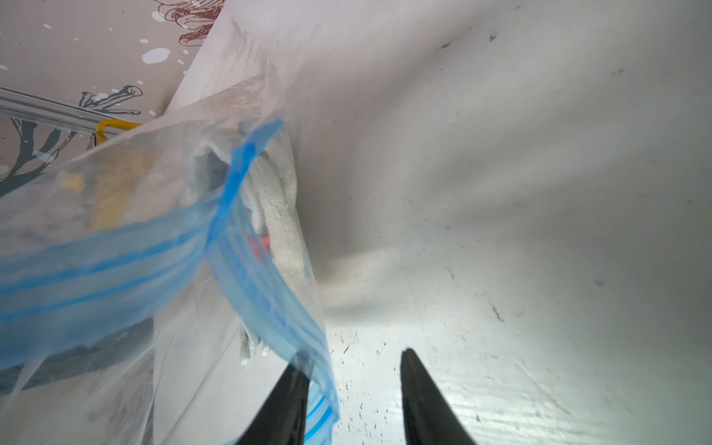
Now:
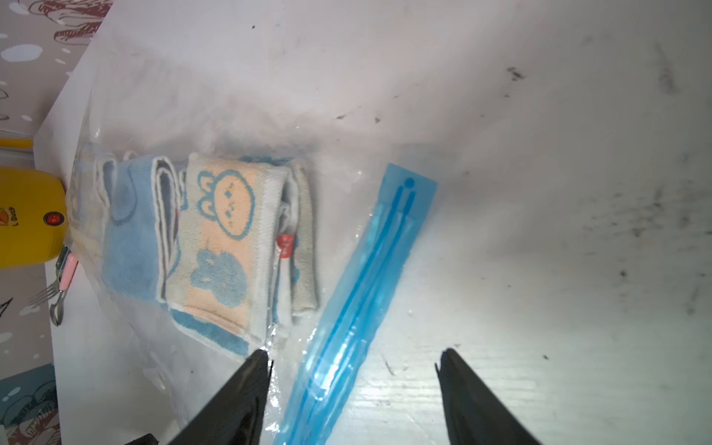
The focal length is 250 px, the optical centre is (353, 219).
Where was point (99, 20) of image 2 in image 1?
[212, 22]
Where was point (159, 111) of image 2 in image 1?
[256, 84]
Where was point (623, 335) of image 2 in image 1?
out of view
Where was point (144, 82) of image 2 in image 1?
[245, 62]
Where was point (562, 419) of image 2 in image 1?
out of view
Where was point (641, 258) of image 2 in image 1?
out of view
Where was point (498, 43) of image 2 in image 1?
out of view
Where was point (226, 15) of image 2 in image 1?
out of view
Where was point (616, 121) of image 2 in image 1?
out of view
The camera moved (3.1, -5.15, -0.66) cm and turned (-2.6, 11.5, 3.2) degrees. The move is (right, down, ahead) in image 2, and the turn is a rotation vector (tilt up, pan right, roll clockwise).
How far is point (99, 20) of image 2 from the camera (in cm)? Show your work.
Match in image 1: (212, 22)
Lens distortion: small, but non-square pixels can throw off triangulation
Depth by eye: about 39.5 cm
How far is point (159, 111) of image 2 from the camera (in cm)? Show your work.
Match in image 1: (256, 84)
Lens distortion: small, but non-square pixels can throw off triangulation
Depth by eye: about 29.5 cm
